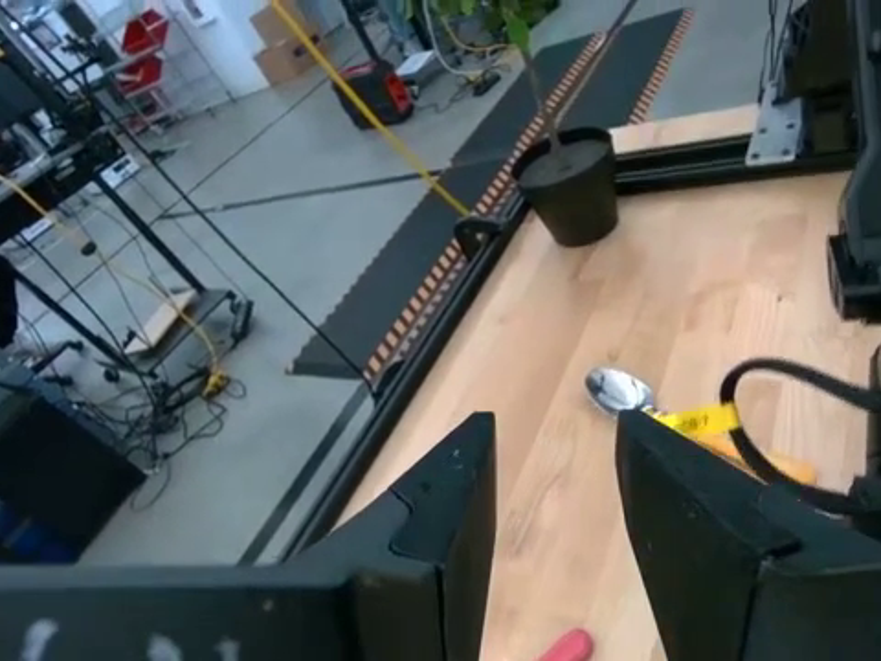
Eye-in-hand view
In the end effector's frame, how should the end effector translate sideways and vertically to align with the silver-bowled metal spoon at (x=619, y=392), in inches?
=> 3.0 to the right, 6.0 down
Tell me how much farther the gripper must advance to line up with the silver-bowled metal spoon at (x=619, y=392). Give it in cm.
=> 34.4
